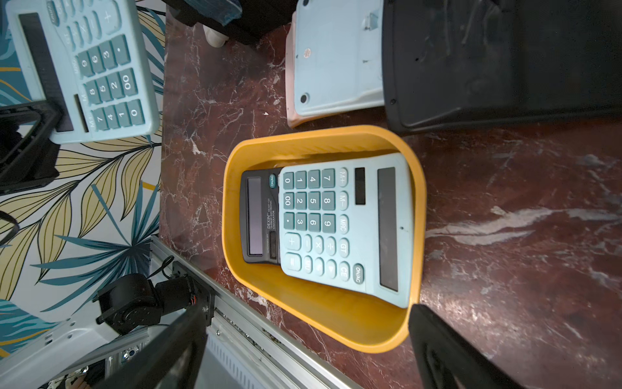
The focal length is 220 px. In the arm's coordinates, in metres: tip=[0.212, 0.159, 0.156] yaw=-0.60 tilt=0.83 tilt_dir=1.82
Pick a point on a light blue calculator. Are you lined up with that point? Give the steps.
Light blue calculator: at (346, 222)
Going straight down, the gripper lands at: (393, 261)
Offset right in the image ~ -0.044 m
Offset up in the image ~ 0.028 m
Image right, in the arm's axes = (cos(yaw), sin(yaw)) = (cos(-0.60), sin(-0.60)) = (0.825, -0.565)
Image up, in the arm's axes = (-sin(yaw), cos(yaw)) = (0.565, 0.825)
Move = offset right * image right + offset up * image up = -0.044 * (0.825, -0.565) + 0.028 * (0.565, 0.825) = (-0.020, 0.048) m
Target = tip + move = (0.212, 0.159) + (-0.020, 0.048) = (0.192, 0.207) m
Distance to move = sqrt((-0.020)**2 + 0.048**2) = 0.052 m
Lined up (within 0.02 m)? 0.052 >= 0.02, so no
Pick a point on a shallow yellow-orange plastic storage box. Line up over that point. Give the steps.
Shallow yellow-orange plastic storage box: at (359, 319)
Going straight down, the gripper lands at: (393, 261)
Offset right in the image ~ -0.027 m
Offset up in the image ~ -0.050 m
Image right, in the arm's axes = (cos(yaw), sin(yaw)) = (cos(-0.60), sin(-0.60)) = (0.825, -0.565)
Image up, in the arm's axes = (-sin(yaw), cos(yaw)) = (0.565, 0.825)
Move = offset right * image right + offset up * image up = -0.027 * (0.825, -0.565) + (-0.050) * (0.565, 0.825) = (-0.051, -0.026) m
Target = tip + move = (0.212, 0.159) + (-0.051, -0.026) = (0.161, 0.133) m
Distance to move = sqrt((-0.051)**2 + (-0.026)**2) = 0.057 m
Lined up to begin with (within 0.02 m)? 0.057 >= 0.02, so no
